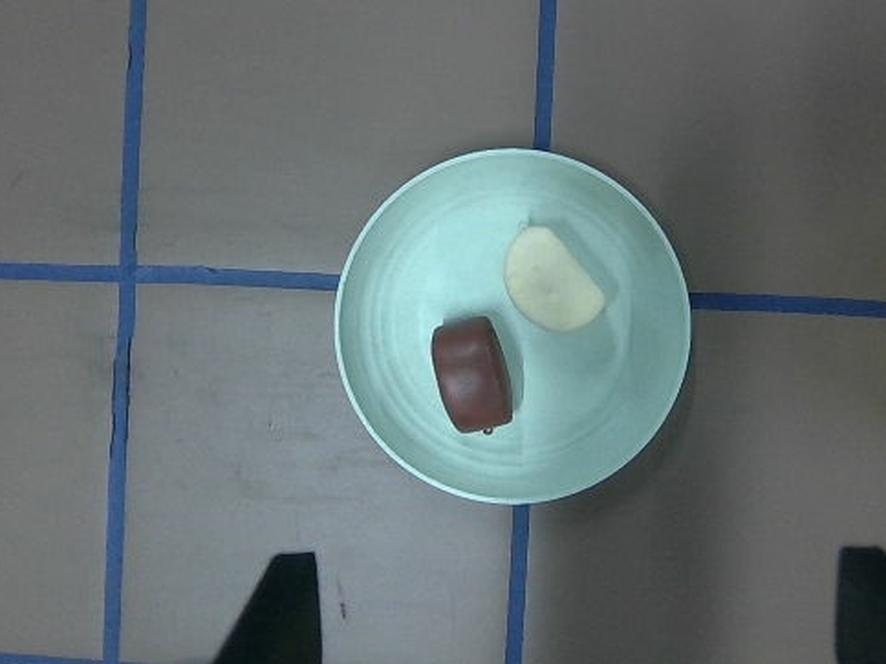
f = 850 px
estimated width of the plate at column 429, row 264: 7.9 inches.
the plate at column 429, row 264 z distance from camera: 19.7 inches.
